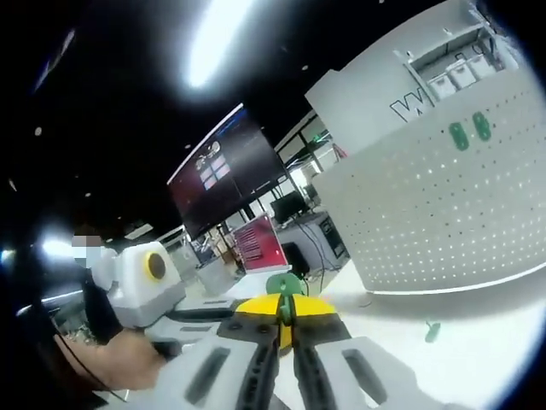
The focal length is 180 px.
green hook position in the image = (283,285)
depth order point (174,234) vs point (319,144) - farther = point (174,234)
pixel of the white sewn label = no white sewn label visible
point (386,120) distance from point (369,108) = 1.0 ft
